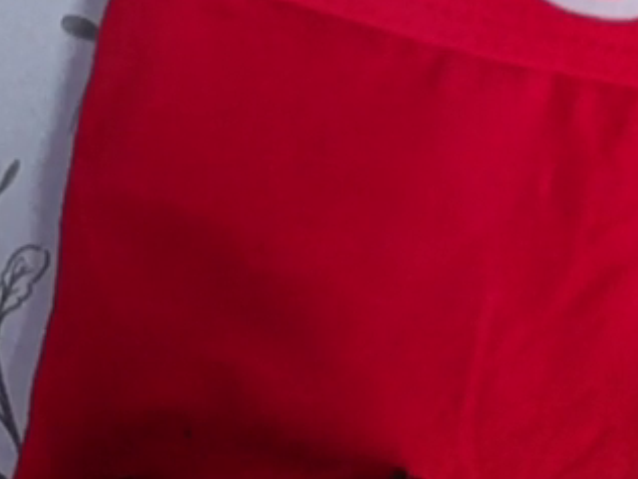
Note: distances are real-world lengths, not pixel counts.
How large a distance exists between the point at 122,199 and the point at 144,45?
0.021 meters

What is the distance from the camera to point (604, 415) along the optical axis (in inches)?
3.95

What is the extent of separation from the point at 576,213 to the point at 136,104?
63 mm

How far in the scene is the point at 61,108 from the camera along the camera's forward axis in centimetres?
8.7

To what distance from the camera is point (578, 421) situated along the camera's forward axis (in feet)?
0.329

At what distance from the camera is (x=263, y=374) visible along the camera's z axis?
0.307 feet

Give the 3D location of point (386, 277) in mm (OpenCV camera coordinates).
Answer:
(9, 5, 92)

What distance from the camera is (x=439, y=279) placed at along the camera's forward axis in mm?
94

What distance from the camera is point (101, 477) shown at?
0.096 meters

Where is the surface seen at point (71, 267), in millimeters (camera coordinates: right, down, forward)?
(-34, 4, 90)

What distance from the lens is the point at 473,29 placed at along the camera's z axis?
8.8 cm

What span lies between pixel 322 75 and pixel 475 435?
2.24 inches

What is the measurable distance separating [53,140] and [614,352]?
0.087m

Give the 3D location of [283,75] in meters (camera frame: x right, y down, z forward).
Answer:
(-0.005, -0.021, 0.087)

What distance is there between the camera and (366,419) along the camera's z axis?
0.097 meters

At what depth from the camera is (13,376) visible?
93 mm
